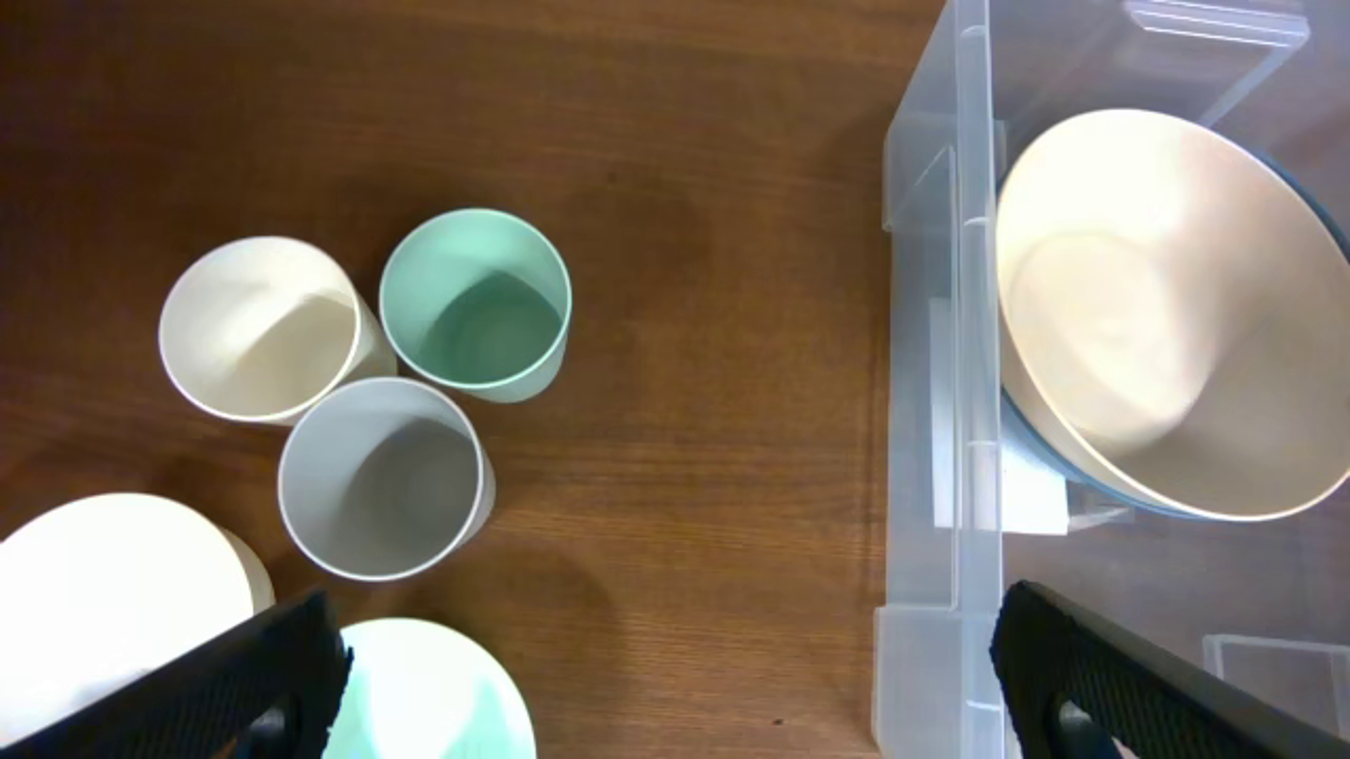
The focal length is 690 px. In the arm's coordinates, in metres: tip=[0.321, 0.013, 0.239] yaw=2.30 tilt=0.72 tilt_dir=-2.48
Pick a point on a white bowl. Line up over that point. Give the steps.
White bowl: pixel (1173, 270)
Spot straight below the gripper: (644, 579)
Offset right in the image: about 0.283 m
Offset up in the image: about 0.163 m
Image right, in the arm's axes = (cos(yaw), sin(yaw)) = (cos(2.30), sin(2.30)) = (-0.666, 0.746)
Image up, in the arm's axes = (-sin(yaw), cos(yaw)) = (-0.746, -0.666)
Move = offset right * image right + offset up * image up = 0.283 * (-0.666, 0.746) + 0.163 * (-0.746, -0.666) = (-0.310, 0.103) m
Target = tip + move = (0.321, 0.013) + (-0.310, 0.103) = (0.011, 0.116) m
Length of the move = sqrt((-0.310)^2 + 0.103^2) = 0.327 m
Already lined up (within 0.02 m)? 0.327 >= 0.02, so no
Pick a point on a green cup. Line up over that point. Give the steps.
Green cup: pixel (475, 285)
Spot straight below the gripper: (644, 579)
Offset right in the image: about -0.088 m
Offset up in the image: about 0.142 m
Image right, in the arm's axes = (cos(yaw), sin(yaw)) = (cos(2.30), sin(2.30)) = (-0.666, 0.746)
Image up, in the arm's axes = (-sin(yaw), cos(yaw)) = (-0.746, -0.666)
Move = offset right * image right + offset up * image up = -0.088 * (-0.666, 0.746) + 0.142 * (-0.746, -0.666) = (-0.047, -0.160) m
Target = tip + move = (0.321, 0.013) + (-0.047, -0.160) = (0.274, -0.147) m
Length of the move = sqrt((-0.047)^2 + (-0.160)^2) = 0.167 m
Already lined up (within 0.02 m)? 0.167 >= 0.02, so no
